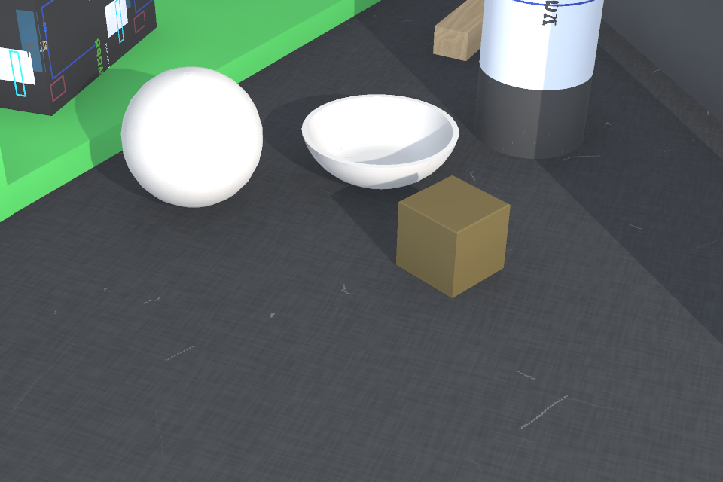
Of the two, the bowl located at (379, 139) and the block located at (460, 32), which one is farther back?
Answer:
the block
Can you measure the bowl located at (379, 139) to the ball located at (191, 136)? Report lengths in inches. A rough figure will do.
Answer:
around 5 inches
Looking at this photo, what's the depth of point (16, 167)? Report lengths in inches. A rough figure will do.
Answer:
around 21 inches
Is it the case that point (540, 138) lies farther from the camera than the ball located at (191, 136)?
Answer:
yep
So which is further, point (128, 307) or point (466, 479)?
Answer:
point (128, 307)
